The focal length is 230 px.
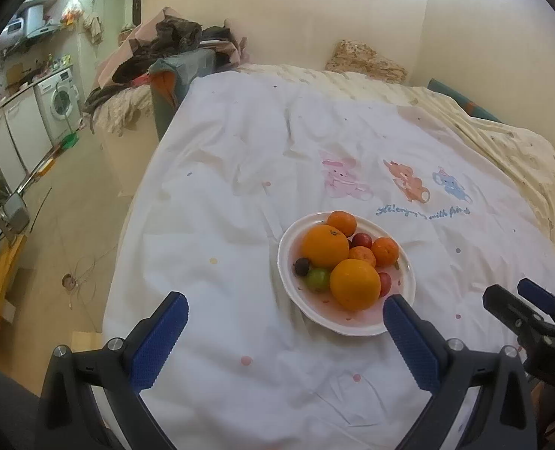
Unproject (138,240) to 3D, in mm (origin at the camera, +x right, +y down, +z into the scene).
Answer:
(-206, 22, 299)

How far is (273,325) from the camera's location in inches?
9.24

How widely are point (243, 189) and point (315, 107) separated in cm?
45.4

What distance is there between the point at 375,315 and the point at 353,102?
82.9 cm

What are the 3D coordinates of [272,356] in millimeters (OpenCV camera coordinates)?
(-6, 136, 212)

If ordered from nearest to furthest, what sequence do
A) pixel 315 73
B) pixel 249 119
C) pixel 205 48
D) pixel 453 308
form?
pixel 453 308
pixel 249 119
pixel 205 48
pixel 315 73

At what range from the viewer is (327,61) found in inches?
52.69

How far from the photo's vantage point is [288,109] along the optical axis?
600 millimetres

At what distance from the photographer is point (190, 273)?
0.26 meters

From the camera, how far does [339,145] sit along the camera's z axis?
1.705 ft

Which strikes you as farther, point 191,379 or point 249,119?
point 249,119

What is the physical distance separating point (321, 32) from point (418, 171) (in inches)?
53.51

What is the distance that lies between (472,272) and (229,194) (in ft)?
1.48

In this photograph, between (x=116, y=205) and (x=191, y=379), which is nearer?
(x=191, y=379)

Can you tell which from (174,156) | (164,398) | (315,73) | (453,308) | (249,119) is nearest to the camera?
(164,398)

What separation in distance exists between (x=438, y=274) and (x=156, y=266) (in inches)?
16.10

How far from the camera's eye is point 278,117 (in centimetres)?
56.5

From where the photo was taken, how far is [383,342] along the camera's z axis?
23.3 cm

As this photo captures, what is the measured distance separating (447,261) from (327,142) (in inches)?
14.82

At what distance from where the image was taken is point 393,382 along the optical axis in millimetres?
193

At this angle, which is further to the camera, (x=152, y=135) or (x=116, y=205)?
(x=116, y=205)

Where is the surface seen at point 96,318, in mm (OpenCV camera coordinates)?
(-687, 346, 622)

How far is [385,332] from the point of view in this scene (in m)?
0.24
